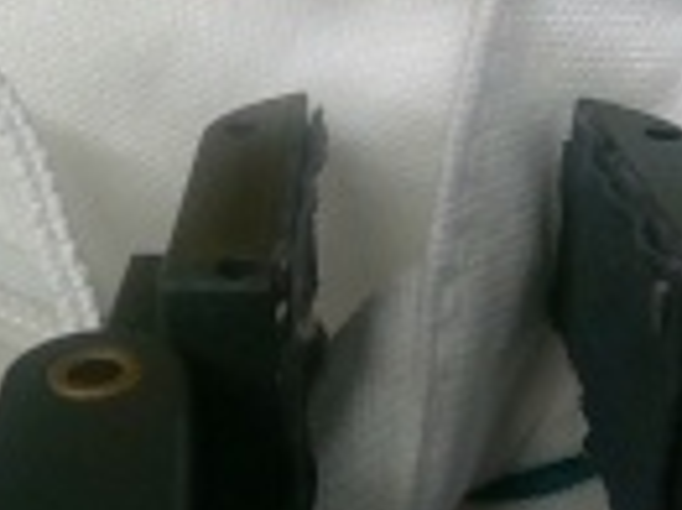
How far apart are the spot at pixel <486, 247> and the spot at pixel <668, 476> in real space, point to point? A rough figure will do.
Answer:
2 cm
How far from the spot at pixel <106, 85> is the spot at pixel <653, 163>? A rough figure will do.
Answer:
6 cm
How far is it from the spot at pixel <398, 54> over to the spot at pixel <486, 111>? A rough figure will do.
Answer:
3 cm
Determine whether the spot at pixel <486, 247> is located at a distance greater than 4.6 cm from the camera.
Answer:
yes
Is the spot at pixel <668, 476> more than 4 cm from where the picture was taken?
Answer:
yes
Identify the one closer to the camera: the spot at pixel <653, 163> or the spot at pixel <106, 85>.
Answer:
the spot at pixel <653, 163>
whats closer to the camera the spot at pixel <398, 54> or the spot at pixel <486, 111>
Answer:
the spot at pixel <486, 111>
